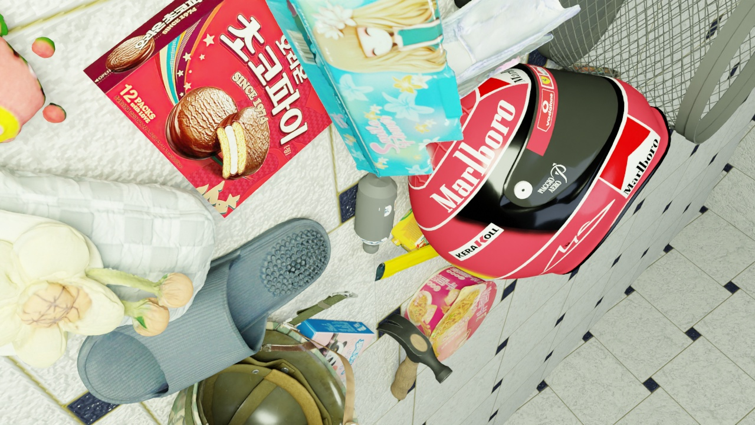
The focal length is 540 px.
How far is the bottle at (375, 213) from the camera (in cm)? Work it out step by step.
Edges: (378, 177), (369, 253)
True size ≈ 9.0 cm
Apparent size = √((378 − 369)² + (253 − 177)²) = 77 px
Distance = focal length × true size / apparent size = 540 × 9.0 / 77 = 63.1 cm
